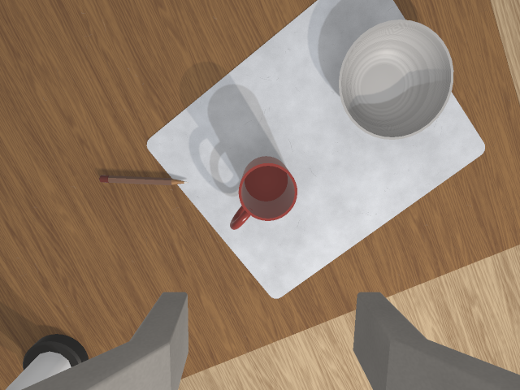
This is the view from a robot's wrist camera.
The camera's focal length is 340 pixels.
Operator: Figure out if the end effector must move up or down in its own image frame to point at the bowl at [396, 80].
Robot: Camera frame says up.
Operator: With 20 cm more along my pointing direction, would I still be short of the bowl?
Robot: yes
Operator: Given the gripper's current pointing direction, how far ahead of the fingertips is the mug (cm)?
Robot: Still 35.7 cm.
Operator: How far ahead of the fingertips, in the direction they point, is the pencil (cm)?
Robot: About 35.7 cm, forward only.
